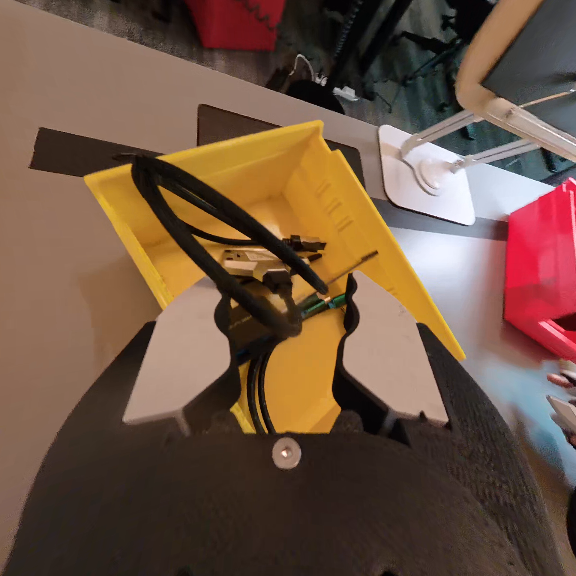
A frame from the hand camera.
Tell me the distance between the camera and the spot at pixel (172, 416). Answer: Close to 6.0 centimetres.
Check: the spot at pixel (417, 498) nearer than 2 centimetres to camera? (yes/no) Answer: No.
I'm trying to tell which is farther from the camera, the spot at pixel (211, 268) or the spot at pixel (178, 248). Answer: The spot at pixel (178, 248), I'd say.
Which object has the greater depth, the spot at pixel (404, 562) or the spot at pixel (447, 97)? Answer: The spot at pixel (447, 97), by depth.
